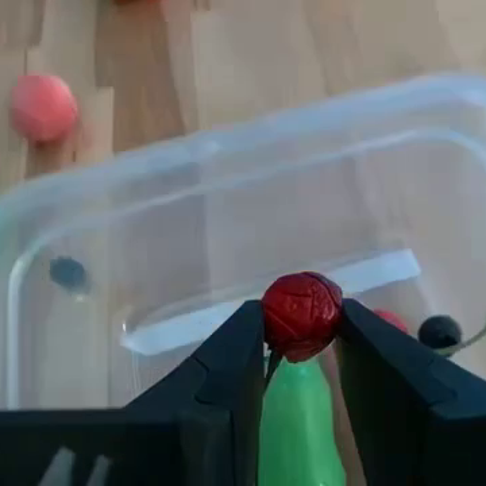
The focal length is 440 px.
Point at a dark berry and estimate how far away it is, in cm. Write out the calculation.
Pixel: (439, 332)
Endpoints: (417, 332), (461, 332)
Size in the image = 461 - 417 = 44 px
Actual size ≈ 1.5 cm
Distance = focal length * actual size / size in the image = 440 * 1.5 / 44 = 15.0 cm
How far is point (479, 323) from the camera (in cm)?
17.0
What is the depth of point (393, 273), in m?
0.180
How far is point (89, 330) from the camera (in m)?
0.182
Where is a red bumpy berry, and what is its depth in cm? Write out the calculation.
Pixel: (301, 301)
Endpoints: (301, 273), (301, 361)
Size in the image = 361 - 273 = 88 px
Actual size ≈ 1.9 cm
Distance = focal length * actual size / size in the image = 440 * 1.9 / 88 = 9.5 cm
